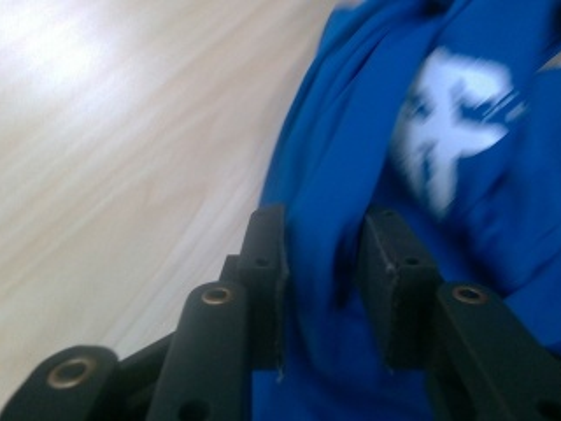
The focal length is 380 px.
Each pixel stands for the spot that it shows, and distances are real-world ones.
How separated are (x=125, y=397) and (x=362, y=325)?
0.07m

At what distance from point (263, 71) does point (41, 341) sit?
14.5cm

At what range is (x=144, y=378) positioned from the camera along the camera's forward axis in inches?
2.53

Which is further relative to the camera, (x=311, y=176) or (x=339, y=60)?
(x=339, y=60)

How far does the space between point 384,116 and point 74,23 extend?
182mm

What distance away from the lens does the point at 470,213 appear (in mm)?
122

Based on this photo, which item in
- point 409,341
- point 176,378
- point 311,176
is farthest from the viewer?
point 311,176

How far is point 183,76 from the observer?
0.602 feet

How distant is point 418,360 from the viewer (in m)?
0.08

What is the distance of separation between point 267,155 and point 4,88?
13.1 centimetres

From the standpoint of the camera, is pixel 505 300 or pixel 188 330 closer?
pixel 188 330

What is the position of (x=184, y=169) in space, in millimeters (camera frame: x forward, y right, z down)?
(160, -40, -17)

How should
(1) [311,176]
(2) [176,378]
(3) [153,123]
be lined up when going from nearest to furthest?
(2) [176,378] < (1) [311,176] < (3) [153,123]

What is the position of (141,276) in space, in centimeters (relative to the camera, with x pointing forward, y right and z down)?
(13.9, -5.1, 2.4)

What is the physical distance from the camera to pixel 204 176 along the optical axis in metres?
0.16

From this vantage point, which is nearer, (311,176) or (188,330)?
(188,330)

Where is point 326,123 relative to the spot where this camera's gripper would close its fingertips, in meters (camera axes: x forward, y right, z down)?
(0.012, 0.004, -0.036)

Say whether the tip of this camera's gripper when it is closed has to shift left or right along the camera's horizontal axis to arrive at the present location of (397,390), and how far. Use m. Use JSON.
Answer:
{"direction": "right", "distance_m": 0.019}

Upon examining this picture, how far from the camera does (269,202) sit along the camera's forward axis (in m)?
0.14

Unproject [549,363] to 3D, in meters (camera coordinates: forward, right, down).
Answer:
(0.052, 0.037, 0.021)

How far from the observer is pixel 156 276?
0.14 metres

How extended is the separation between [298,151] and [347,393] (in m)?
0.08

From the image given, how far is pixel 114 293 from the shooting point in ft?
0.45

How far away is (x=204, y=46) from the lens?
0.19 m

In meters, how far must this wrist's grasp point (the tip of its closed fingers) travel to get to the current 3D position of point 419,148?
0.04

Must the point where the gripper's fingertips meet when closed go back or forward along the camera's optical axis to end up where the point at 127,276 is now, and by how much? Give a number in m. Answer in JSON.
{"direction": "forward", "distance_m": 0.026}

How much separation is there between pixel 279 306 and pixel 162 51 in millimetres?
161
